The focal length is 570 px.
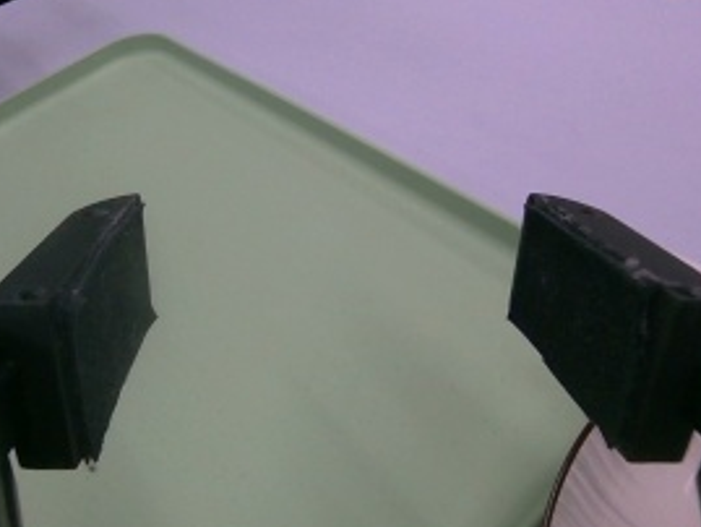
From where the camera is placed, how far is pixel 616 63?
0.304 m

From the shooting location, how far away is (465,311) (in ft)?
0.699

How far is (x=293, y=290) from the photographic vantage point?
229 mm

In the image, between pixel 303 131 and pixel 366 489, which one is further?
pixel 303 131

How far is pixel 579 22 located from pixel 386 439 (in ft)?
0.902

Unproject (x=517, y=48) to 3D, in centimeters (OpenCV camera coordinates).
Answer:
(9.4, -12.2, 32.7)

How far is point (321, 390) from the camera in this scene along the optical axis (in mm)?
199

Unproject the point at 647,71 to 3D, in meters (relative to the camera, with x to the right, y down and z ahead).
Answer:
(0.149, -0.097, 0.296)

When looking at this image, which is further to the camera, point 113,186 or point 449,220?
point 113,186

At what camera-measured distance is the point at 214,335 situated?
22.0 centimetres

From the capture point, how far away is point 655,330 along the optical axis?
3.06 inches

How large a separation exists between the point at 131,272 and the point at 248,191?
0.182m

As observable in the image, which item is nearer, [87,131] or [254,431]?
[254,431]

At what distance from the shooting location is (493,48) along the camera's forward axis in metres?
0.331

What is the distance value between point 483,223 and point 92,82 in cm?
28.7

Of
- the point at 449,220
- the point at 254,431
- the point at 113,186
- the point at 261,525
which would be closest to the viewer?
the point at 261,525

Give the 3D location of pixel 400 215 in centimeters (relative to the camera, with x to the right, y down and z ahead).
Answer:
(2.1, -2.1, 24.9)

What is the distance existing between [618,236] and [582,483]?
0.085 m

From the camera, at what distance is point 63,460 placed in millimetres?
73

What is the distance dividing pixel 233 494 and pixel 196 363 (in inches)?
2.08

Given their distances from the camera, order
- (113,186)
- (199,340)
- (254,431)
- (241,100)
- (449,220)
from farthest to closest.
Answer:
(241,100) > (113,186) > (449,220) > (199,340) > (254,431)

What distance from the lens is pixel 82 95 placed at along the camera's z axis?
0.360m

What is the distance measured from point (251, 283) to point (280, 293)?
1.4 centimetres
